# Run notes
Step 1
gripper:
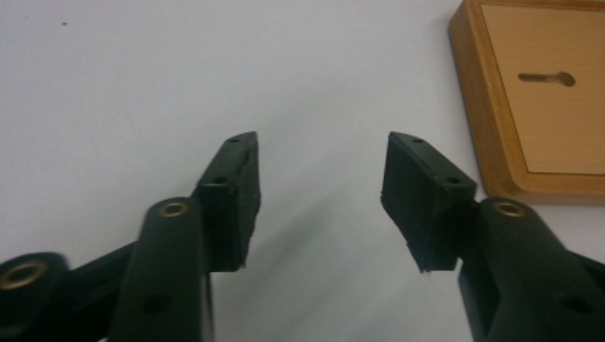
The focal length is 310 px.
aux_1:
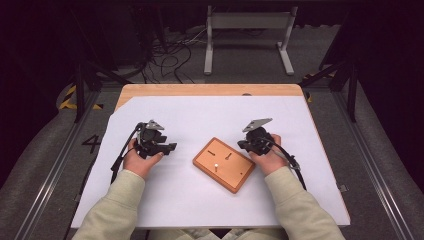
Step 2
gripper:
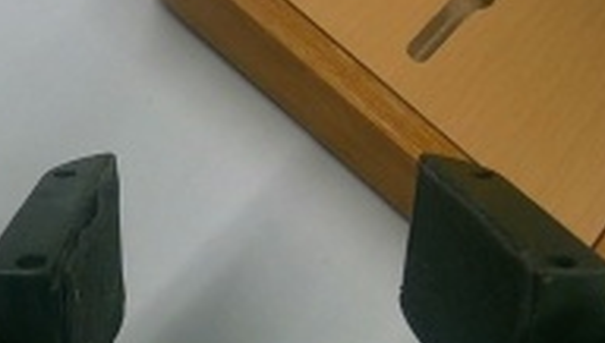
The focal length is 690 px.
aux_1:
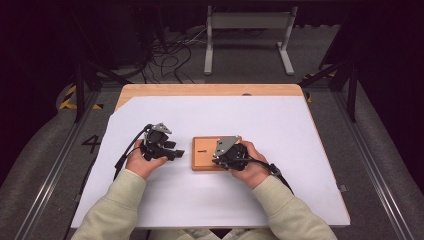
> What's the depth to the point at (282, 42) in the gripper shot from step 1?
Approximately 18.7 cm
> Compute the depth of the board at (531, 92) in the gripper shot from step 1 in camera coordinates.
Approximately 15.8 cm
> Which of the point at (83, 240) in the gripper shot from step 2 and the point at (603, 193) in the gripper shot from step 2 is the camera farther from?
The point at (603, 193) in the gripper shot from step 2
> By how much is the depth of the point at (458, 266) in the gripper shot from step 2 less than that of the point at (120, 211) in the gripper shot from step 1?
4.8 cm
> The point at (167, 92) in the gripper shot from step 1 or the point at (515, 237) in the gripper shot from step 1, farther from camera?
The point at (167, 92) in the gripper shot from step 1
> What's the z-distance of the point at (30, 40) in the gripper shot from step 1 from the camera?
Approximately 17.4 cm
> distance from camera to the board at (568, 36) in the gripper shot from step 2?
Approximately 17.6 cm
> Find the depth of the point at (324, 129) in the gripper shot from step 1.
Approximately 16.6 cm
